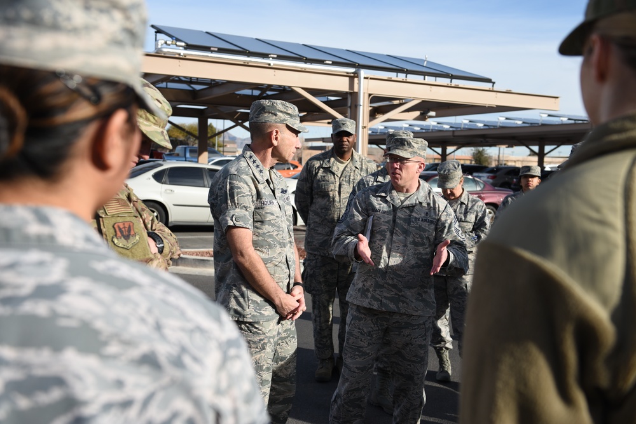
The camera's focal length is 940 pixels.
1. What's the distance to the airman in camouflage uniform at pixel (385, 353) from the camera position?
474.9 centimeters
